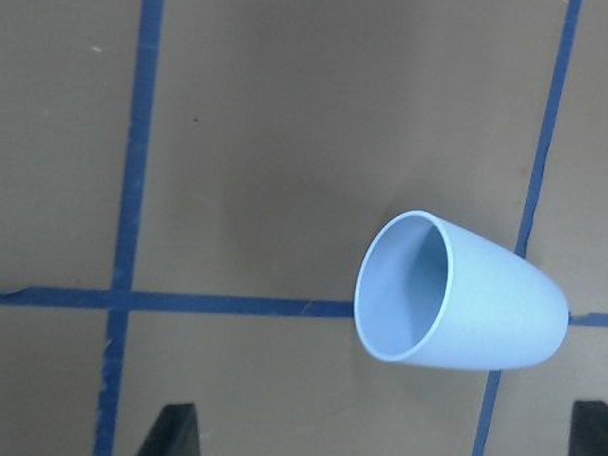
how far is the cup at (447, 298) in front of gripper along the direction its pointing Approximately 13.7 centimetres
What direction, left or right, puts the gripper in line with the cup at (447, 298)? Right
